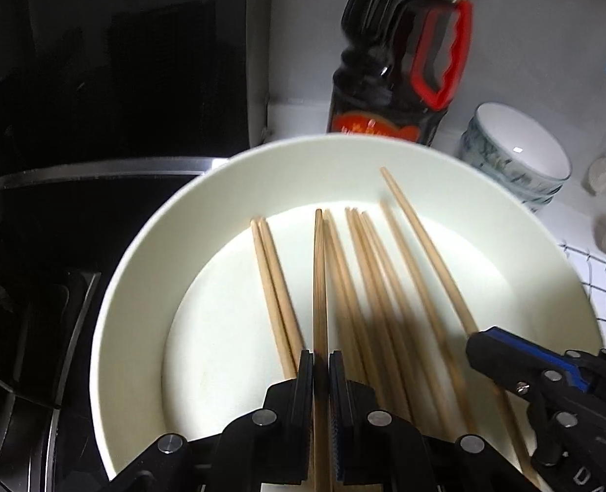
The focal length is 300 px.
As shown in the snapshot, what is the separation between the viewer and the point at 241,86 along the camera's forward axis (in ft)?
0.76

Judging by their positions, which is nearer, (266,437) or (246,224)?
(266,437)

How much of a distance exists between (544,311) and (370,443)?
0.638 ft

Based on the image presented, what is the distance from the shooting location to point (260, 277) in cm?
19.5

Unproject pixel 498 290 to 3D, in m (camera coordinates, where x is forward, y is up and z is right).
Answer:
(0.201, -0.031, 0.155)

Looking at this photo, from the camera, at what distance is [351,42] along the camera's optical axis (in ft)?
0.61

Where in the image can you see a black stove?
[26,201]

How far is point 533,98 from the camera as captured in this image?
0.25m

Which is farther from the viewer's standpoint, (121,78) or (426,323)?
(121,78)

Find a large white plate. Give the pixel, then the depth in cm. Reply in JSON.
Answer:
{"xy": [134, 270], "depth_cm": 13.6}

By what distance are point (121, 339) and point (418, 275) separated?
189 mm

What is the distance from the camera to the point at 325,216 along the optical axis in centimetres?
22.7

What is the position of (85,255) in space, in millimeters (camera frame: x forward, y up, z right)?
(231, -2, -205)

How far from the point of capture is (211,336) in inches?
6.63

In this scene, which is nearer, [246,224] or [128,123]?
[246,224]

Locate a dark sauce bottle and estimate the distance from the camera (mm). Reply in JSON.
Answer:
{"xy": [399, 54], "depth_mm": 179}

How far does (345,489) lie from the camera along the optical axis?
0.12 metres

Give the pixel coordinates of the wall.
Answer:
(584, 205)

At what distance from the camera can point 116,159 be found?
0.971 feet

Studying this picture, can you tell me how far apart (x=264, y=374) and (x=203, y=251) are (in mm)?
87

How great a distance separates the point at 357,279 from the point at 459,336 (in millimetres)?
81
